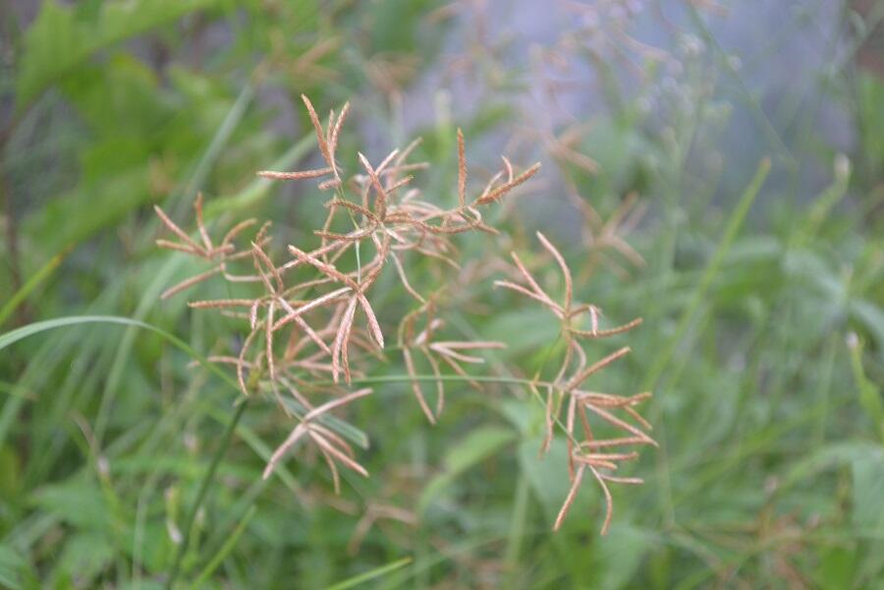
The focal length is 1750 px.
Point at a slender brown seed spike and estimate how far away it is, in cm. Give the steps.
Pixel: (562, 267)
Edge pixels: (538, 231), (570, 308)
Size in the image = sqrt((570 - 538)^2 + (308 - 231)^2) = 83 px
Real size: about 1.7 cm
Distance = focal length * real size / size in the image = 1750 * 1.7 / 83 = 35.8 cm
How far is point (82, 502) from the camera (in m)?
0.477
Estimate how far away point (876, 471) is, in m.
0.488
